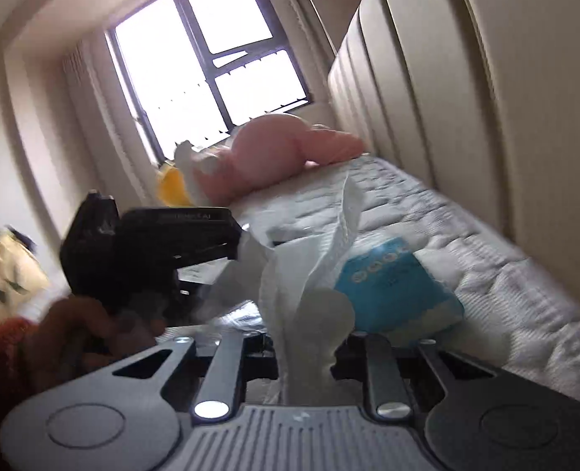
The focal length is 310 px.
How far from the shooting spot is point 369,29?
0.421 metres

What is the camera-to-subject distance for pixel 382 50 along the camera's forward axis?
397 mm

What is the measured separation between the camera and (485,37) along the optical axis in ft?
0.496

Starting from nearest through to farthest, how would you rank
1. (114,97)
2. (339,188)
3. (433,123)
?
1. (433,123)
2. (339,188)
3. (114,97)

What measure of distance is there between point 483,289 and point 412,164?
344 millimetres

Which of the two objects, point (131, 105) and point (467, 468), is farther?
point (131, 105)

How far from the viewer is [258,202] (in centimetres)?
71.1

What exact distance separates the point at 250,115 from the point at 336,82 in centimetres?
134.1

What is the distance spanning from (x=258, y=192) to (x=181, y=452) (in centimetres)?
79.8

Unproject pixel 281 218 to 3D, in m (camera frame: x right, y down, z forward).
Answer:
(-0.014, -0.028, 0.510)

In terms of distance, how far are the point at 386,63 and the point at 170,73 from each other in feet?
7.603

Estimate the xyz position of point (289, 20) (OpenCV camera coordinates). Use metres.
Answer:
(-0.022, -1.562, 1.846)

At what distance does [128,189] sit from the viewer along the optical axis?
7.410ft

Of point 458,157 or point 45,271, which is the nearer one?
point 458,157

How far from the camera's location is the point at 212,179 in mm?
822

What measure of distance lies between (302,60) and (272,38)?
0.299 m

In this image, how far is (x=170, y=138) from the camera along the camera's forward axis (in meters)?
2.312

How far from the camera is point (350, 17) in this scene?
1159mm

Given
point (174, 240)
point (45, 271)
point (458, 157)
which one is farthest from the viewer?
point (45, 271)

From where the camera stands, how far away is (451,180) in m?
0.324

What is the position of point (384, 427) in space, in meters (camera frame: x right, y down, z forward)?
(0.018, 0.036, 0.048)

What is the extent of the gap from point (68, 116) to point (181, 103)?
41.87 inches
